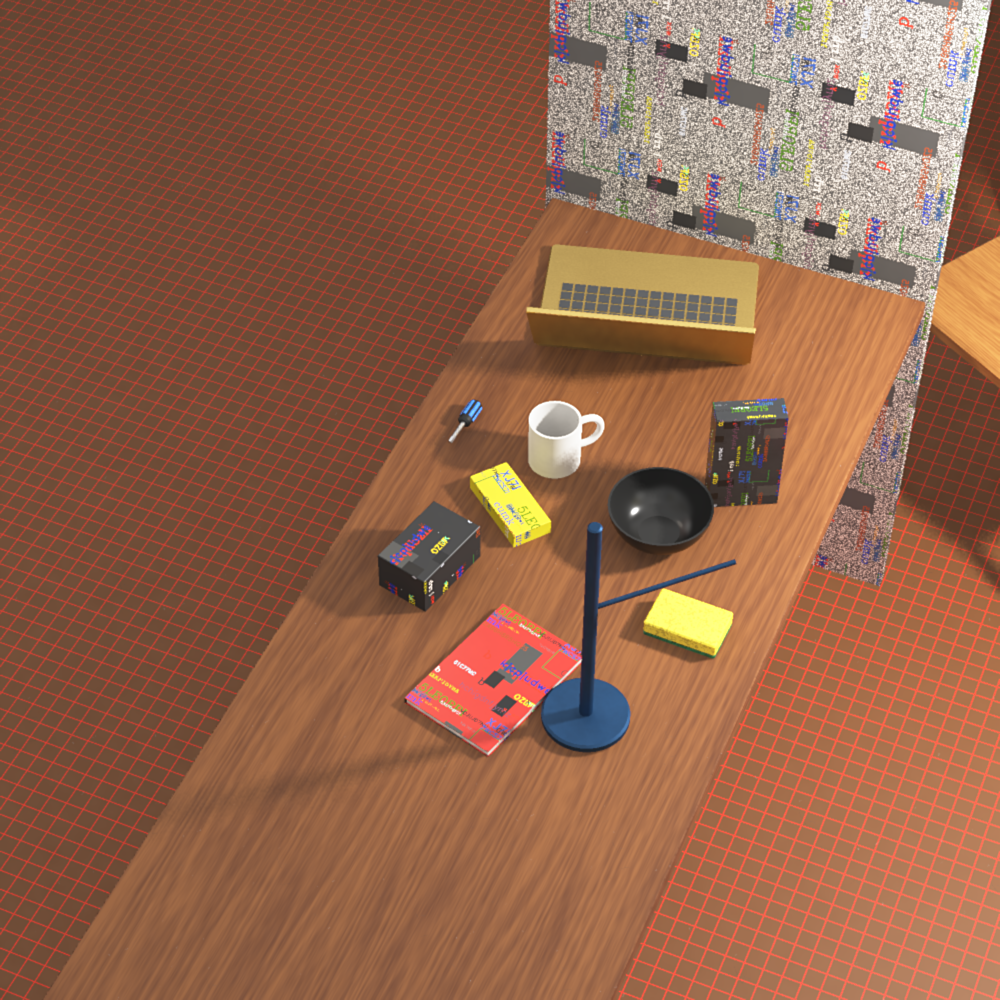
Of the laptop at [647, 297] and the book at [494, 679], the camera is closer to the book.
The range from the camera to the box at [510, 504] is 3.3 m.
The Euclidean distance from the box at [510, 504] to the laptop at [647, 297] measures 0.5 m.
Along the camera's viewing axis, the point at [277, 534] is 4.1 m out.
The depth of the point at [597, 227] is 3.7 m.
Measured from the camera, the point at [372, 269] is 4.6 m away.
In the real scene, the book at [494, 679] and the point at [372, 269] are separated by 1.7 m, point to point.
The point at [845, 311] is at a depth of 3.6 m.
